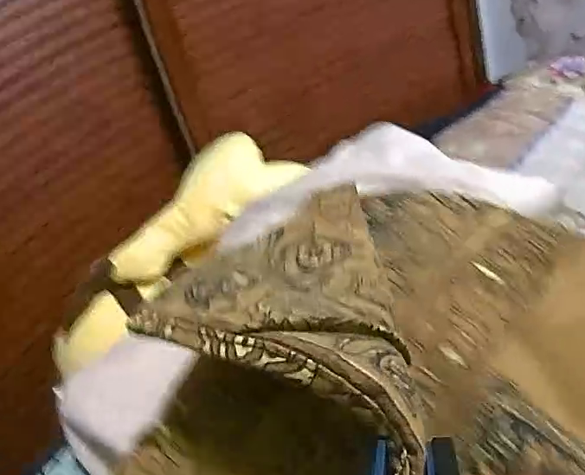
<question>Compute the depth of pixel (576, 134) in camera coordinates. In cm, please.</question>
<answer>84.4 cm</answer>
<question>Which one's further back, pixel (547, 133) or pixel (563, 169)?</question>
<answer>pixel (547, 133)</answer>
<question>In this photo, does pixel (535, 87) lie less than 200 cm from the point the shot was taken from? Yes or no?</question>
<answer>yes</answer>
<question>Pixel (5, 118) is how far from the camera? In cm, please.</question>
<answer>70.1 cm</answer>
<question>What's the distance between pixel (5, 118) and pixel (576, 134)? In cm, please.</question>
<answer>88.9 cm</answer>
